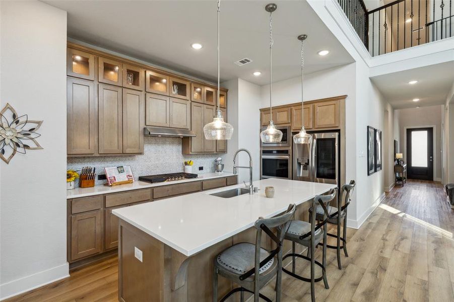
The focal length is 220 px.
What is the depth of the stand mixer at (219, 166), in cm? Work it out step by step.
Edge pixels: (219, 157), (219, 173)
Physical size ≈ 34.9 cm
Size in pixels = 173 − 157 = 16 px
Distance from the camera = focal length × physical size ÷ size in pixels = 220 × 34.9 ÷ 16 = 479.9 cm
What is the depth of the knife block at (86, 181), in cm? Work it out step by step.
Edge pixels: (78, 180), (95, 180)
Physical size ≈ 21.5 cm
Size in pixels = 95 − 78 = 17 px
Distance from the camera = focal length × physical size ÷ size in pixels = 220 × 21.5 ÷ 17 = 278.2 cm
